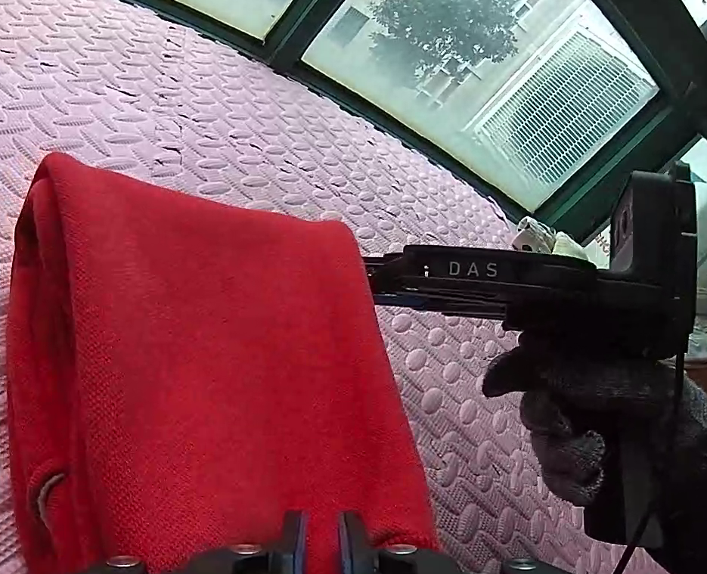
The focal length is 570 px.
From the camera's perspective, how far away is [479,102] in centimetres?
90.0

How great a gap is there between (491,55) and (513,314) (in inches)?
28.23

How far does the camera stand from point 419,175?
0.774 metres

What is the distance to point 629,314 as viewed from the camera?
0.759ft

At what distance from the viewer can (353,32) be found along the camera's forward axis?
77.2 centimetres

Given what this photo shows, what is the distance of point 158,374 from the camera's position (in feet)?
0.502

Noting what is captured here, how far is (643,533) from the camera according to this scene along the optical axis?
0.237 m

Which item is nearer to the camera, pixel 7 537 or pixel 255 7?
pixel 7 537

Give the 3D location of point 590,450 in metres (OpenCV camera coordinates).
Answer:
(0.112, 0.072, 0.239)

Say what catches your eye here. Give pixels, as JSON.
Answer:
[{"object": "window", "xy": [469, 32]}]

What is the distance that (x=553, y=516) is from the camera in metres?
0.367

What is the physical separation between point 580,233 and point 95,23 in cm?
92.9

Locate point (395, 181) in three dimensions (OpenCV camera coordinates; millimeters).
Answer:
(51, -130, 684)

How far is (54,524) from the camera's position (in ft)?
0.431

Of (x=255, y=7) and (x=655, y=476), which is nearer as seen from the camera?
(x=655, y=476)

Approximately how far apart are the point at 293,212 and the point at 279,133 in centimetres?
15.2

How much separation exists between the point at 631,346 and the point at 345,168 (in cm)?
41.2

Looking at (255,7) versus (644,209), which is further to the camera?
(255,7)
